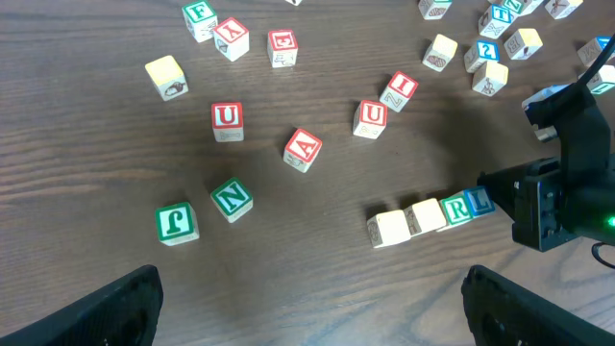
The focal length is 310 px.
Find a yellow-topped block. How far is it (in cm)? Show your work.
Position in the image: (163, 68)
Endpoints: (150, 76), (177, 64)
Size in the image = sqrt((177 - 150)**2 + (76 - 64)**2) = 30 px
Physical size ~ 3.0 cm
Distance from the camera = focal length * physical size / size in the image = 310 * 3.0 / 30 = 31.0 cm
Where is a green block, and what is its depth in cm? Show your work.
Position in the image: (232, 196)
Endpoints: (219, 210), (246, 189)
Size in the image = sqrt((246 - 219)**2 + (210 - 189)**2) = 34 px
Physical size ~ 3.0 cm
Distance from the camera = focal length * physical size / size in the image = 310 * 3.0 / 34 = 27.4 cm
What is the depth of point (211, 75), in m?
0.365
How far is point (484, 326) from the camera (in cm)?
8.8
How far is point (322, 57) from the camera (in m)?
0.402
